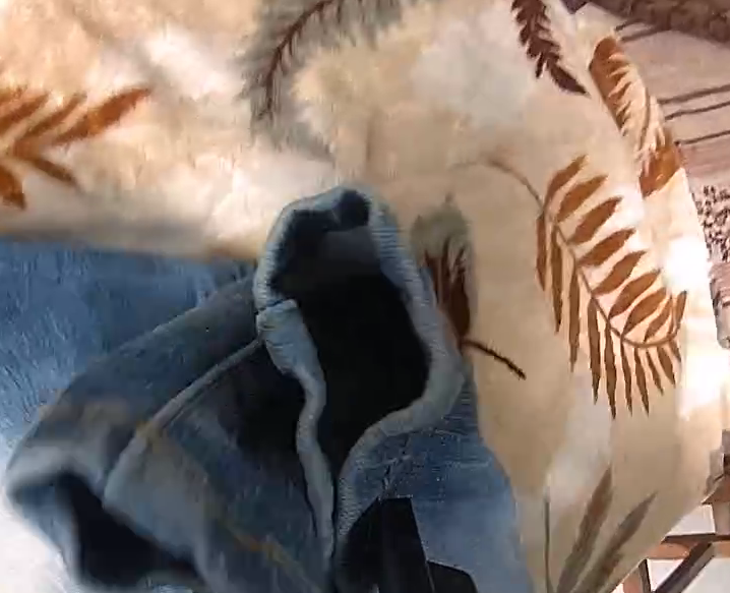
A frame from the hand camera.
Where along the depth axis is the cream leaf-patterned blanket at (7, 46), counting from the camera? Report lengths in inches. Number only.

7.7

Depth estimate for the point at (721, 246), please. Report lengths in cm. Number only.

42.4

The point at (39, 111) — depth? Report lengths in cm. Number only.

19.6

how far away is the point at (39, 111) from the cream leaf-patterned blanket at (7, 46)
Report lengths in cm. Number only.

3.3

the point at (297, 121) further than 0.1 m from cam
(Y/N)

Y

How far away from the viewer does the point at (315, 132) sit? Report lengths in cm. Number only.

24.9

